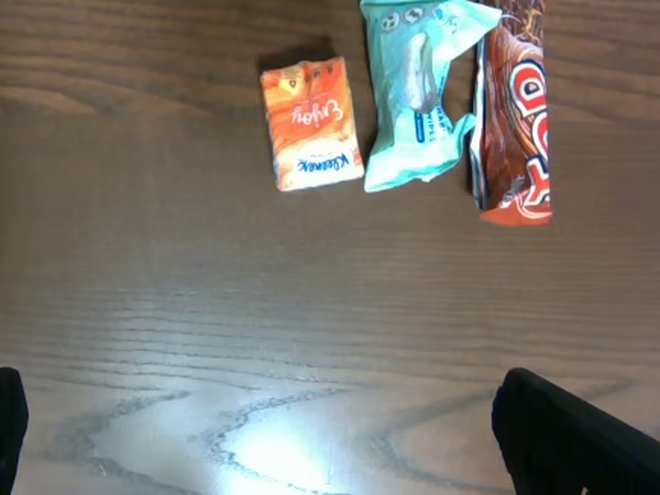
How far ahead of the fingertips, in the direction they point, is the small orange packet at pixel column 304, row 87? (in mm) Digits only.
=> 230
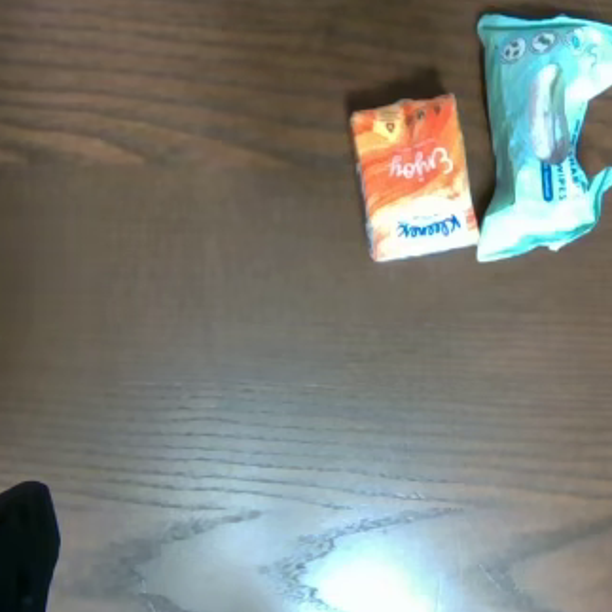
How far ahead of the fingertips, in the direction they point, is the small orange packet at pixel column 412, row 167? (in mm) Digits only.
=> 219
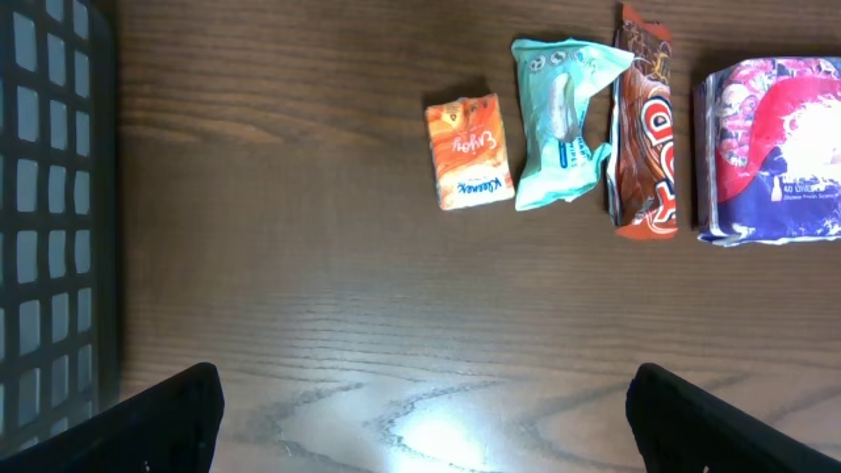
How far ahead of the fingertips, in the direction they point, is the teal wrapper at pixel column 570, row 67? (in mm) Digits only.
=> 235
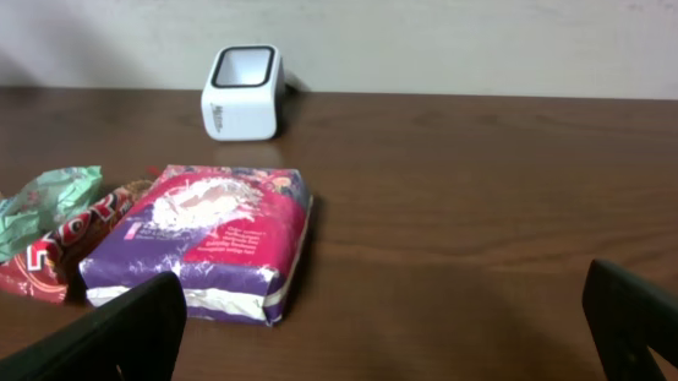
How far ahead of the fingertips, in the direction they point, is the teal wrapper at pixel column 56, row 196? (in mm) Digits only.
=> 230
